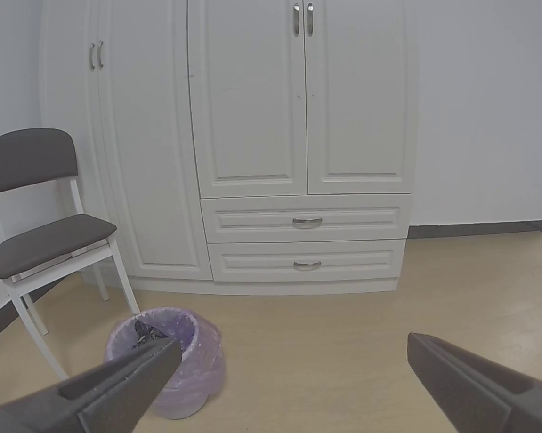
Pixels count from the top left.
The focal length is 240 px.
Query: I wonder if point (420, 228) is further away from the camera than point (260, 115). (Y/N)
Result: Y.
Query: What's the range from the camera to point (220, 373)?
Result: 533 mm.
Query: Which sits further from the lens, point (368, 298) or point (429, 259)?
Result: Point (429, 259).
